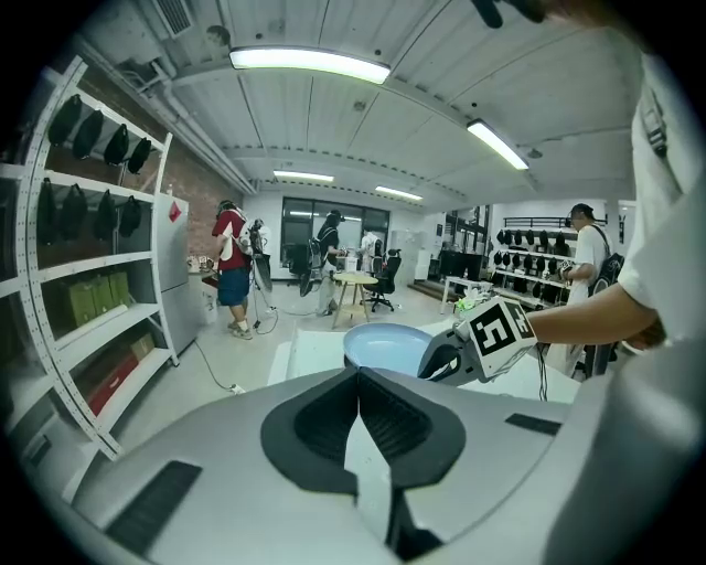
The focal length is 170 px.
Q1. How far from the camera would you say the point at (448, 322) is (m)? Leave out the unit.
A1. 0.70

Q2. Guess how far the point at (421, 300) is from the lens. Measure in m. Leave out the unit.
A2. 3.99

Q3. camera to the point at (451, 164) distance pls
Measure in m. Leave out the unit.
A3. 2.47

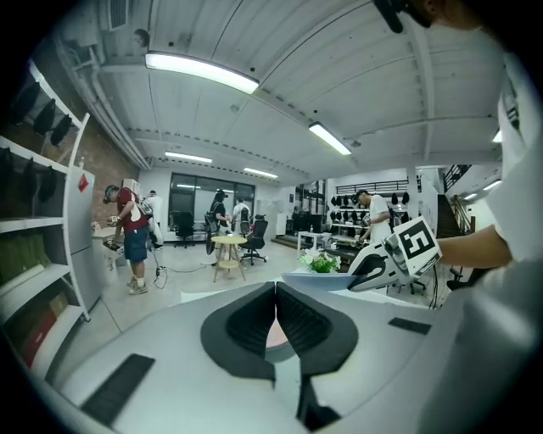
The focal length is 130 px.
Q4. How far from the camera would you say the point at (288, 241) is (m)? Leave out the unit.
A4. 5.13

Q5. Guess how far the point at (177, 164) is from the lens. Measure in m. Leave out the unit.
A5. 3.81

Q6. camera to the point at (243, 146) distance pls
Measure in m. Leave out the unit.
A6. 3.00

